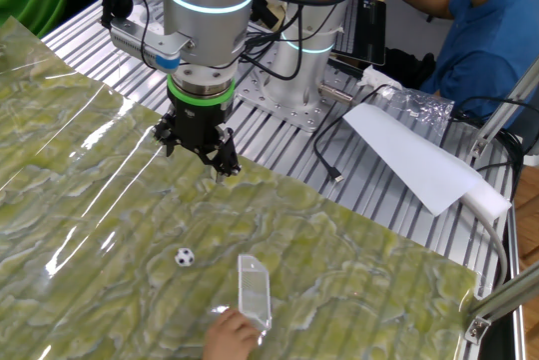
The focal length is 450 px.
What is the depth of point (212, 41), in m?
0.49
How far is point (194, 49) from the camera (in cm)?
50.4
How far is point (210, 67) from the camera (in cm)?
52.3
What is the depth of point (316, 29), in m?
0.98
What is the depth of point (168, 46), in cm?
53.0
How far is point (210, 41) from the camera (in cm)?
49.3
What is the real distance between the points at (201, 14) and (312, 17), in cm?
56.0
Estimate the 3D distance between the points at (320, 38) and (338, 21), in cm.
5.1
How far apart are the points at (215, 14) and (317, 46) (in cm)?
59.1
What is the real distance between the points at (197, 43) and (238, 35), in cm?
4.7
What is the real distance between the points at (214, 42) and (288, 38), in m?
0.58
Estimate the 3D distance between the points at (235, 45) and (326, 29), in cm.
53.9
